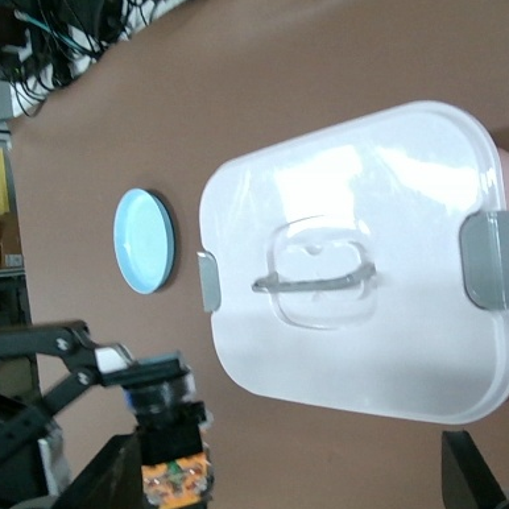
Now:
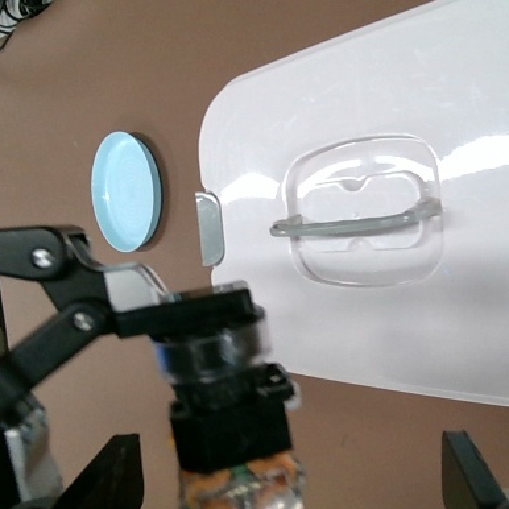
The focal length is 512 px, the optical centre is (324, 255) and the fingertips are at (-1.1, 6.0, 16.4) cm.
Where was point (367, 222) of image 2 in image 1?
[320, 282]
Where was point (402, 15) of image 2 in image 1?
[343, 126]
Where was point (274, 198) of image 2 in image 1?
[258, 259]
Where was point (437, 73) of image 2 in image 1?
[368, 171]
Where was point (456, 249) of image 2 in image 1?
[387, 302]
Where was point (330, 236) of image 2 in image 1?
[298, 291]
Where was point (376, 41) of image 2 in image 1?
[326, 144]
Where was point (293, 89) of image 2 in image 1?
[269, 175]
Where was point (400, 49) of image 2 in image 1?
[342, 151]
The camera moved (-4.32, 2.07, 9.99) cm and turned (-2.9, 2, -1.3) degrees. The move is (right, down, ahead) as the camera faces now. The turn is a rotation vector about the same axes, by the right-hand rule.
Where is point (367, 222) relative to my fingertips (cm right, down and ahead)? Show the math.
In image 1: (320, 282)
Lens distortion: small
Corrected for the turn = (320, 282) rotated by (2.9, -2, 1.3) degrees = (302, 256)
Shift in x = 302 - 367 = -65 px
Pixels from centre = 302 - 324 = -22 px
Depth = (focal length × move right - pixels from centre × move ahead) / shift = (512 × (-4.32) - (-22) × 9.99) / (-65) = (-2211.84 - (-219.78)) / (-65) = -1992.06 / (-65) = 30.6 cm
Right of the camera = (x - centre x) × depth / focal length = (367 - 324) × 30.6 / 512 = 2.6 cm
Down from the camera = (y - centre y) × depth / focal length = (222 - 255) × 30.6 / 512 = -2.0 cm
From the fingertips = (right, down, depth) - fingertips = (2.6, -2.0, 30.6) - (-1.1, 6.0, 16.4) = (3.7, -8.0, 14.2) cm
Between the fingers? no
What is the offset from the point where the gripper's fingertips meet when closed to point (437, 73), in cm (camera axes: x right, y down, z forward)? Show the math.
In image 1: (368, 171)
Lens distortion: small
Corrected for the turn = (368, 171) rotated by (2.9, -2, 1.3) degrees = (353, 145)
Shift in x = 353 - 437 = -84 px
Pixels from centre = 353 - 324 = 29 px
Depth = (focal length × move right - pixels from centre × move ahead) / shift = (512 × (-4.32) - 29 × 9.99) / (-84) = (-2211.84 - 289.71) / (-84) = -2501.55 / (-84) = 29.8 cm
Right of the camera = (x - centre x) × depth / focal length = (437 - 324) × 29.8 / 512 = 6.6 cm
Down from the camera = (y - centre y) × depth / focal length = (73 - 255) × 29.8 / 512 = -10.6 cm
From the fingertips = (right, down, depth) - fingertips = (6.6, -10.6, 29.8) - (-1.1, 6.0, 16.4) = (7.7, -16.6, 13.4) cm
Between the fingers? no
